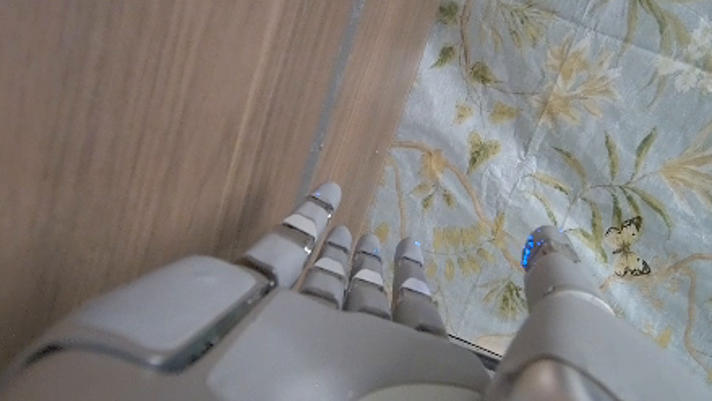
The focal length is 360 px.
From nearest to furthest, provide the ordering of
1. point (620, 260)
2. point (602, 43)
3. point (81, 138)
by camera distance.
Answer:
point (81, 138)
point (602, 43)
point (620, 260)

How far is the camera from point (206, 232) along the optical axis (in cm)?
18.7

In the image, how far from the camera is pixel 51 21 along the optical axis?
10.0 cm

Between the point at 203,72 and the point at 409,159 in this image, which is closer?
the point at 203,72

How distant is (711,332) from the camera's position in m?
0.43

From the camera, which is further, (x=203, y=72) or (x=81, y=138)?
(x=203, y=72)

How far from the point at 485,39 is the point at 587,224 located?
10.57 inches

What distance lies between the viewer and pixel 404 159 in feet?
1.69

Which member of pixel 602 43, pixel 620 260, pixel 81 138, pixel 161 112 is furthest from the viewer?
pixel 620 260

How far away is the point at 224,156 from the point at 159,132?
0.04 m

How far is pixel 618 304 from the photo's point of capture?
0.47m

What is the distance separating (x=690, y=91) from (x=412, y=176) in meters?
0.35

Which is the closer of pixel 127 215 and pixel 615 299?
pixel 127 215

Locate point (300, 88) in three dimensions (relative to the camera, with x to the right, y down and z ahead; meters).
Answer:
(-0.030, -0.059, 0.220)

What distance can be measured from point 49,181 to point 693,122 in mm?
572

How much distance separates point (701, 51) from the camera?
37.7 centimetres

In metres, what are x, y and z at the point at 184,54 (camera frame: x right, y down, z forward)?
(-0.058, -0.046, 0.138)

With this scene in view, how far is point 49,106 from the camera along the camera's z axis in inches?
4.17

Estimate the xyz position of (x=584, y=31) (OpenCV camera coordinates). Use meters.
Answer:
(0.278, -0.188, 0.417)

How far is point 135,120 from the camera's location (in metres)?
0.13

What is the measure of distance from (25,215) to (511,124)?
47.9cm

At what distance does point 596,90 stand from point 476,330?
347mm

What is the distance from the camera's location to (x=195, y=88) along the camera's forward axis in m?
0.15
